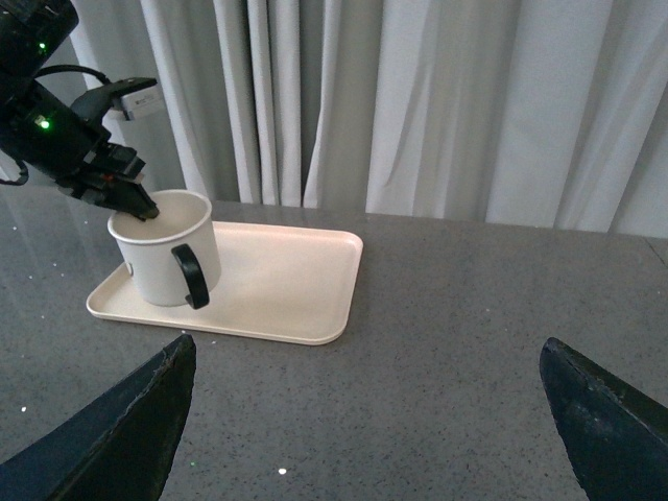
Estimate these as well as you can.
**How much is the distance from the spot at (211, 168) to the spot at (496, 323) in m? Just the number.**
0.527

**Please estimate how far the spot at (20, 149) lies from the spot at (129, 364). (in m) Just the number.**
0.217

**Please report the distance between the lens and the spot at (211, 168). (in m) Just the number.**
0.725

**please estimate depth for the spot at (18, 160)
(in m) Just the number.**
0.343

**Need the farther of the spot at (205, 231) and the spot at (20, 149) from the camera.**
spot at (205, 231)

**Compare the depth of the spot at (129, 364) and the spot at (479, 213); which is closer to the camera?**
spot at (129, 364)

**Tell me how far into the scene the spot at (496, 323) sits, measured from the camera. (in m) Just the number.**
0.461

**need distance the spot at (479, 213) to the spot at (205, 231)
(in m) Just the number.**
0.438

